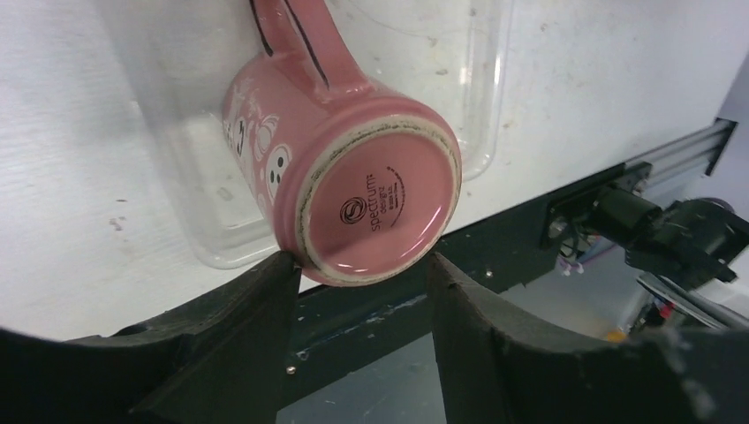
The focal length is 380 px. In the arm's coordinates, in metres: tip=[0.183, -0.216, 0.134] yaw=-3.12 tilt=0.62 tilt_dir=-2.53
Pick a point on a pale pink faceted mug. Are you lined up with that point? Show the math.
Pale pink faceted mug: at (347, 154)
Going straight down, the gripper lands at: (358, 258)
Error right in the picture ≈ -0.003 m
Error up in the picture ≈ 0.044 m
Picture right, in the arm's axes = (cos(yaw), sin(yaw)) = (cos(-3.12), sin(-3.12)) = (-1.000, -0.022)
Picture up, in the arm's axes = (-sin(yaw), cos(yaw)) = (0.022, -1.000)
Move = error right * picture right + error up * picture up = -0.003 * (-1.000, -0.022) + 0.044 * (0.022, -1.000) = (0.004, -0.044) m
New position = tip + move = (0.183, -0.216) + (0.004, -0.044) = (0.187, -0.260) m
Distance to move = sqrt(0.004^2 + (-0.044)^2) = 0.044 m
Lined up (within 0.02 m)? 0.044 >= 0.02, so no
